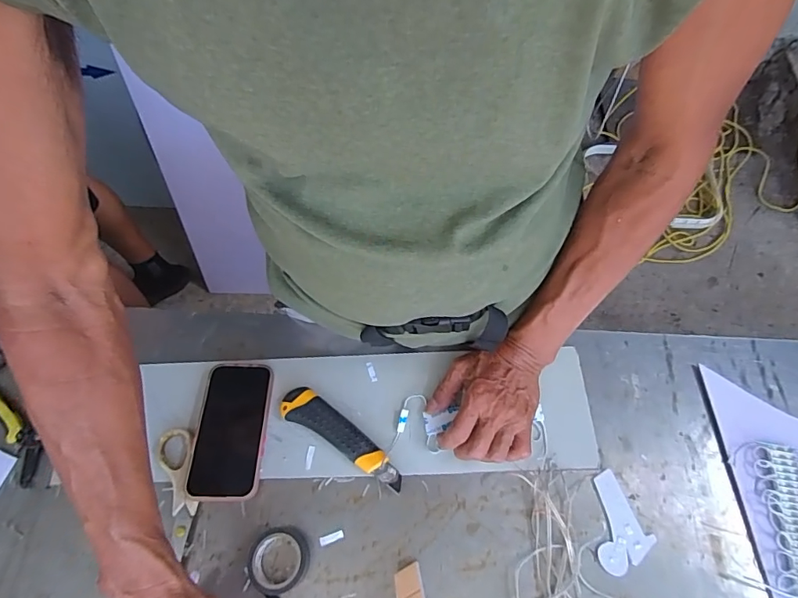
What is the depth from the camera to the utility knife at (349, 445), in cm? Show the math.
Edge pixels: (283, 398), (401, 477)
Real size parallel to the image plane ≈ 15.9 cm
Size in pixels = √((401 - 283)² + (477 - 398)²) = 142 px
Focal length ≈ 450 px
Distance = focal length · real size / size in pixels = 450 · 15.9 / 142 = 50.4 cm
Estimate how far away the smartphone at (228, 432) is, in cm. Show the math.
Edge pixels: (238, 365), (219, 499)
Real size parallel to the image plane ≈ 15.3 cm
Size in pixels = √((238 - 219)² + (499 - 365)²) = 135 px
Distance = focal length · real size / size in pixels = 450 · 15.3 / 135 = 51.0 cm
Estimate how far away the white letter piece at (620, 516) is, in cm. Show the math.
Edge pixels: (593, 478), (645, 556)
Real size parallel to the image plane ≈ 9.6 cm
Size in pixels = √((645 - 593)² + (556 - 478)²) = 94 px
Distance = focal length · real size / size in pixels = 450 · 9.6 / 94 = 46.0 cm
